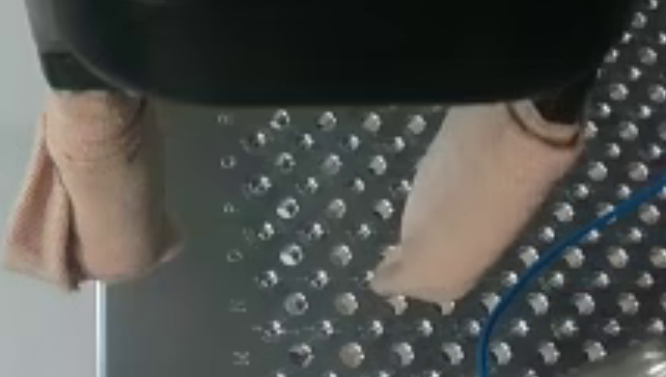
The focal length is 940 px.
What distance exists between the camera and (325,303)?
14.31 inches

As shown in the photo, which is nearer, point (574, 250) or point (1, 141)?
point (1, 141)

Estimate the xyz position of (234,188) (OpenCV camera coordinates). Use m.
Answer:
(-0.039, 0.000, 0.373)

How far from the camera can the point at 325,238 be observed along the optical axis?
0.375 m

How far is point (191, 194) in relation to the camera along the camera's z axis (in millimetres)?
366

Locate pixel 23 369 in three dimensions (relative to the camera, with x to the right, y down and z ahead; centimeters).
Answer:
(-10.8, 6.3, 32.3)

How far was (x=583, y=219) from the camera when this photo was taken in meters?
0.412

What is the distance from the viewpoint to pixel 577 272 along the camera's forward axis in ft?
1.316

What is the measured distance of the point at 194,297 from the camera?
0.350 meters

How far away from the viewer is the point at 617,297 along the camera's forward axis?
15.83 inches

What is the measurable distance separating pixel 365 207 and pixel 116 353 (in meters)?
0.116

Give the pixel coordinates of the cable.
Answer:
[490,325]

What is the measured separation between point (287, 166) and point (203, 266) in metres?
0.056

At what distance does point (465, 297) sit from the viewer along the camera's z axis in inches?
15.07

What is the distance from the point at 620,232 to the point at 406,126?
0.330 feet

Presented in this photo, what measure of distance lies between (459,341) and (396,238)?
0.047 metres

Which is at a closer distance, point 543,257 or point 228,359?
point 228,359

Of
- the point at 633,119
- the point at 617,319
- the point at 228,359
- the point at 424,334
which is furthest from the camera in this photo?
the point at 633,119
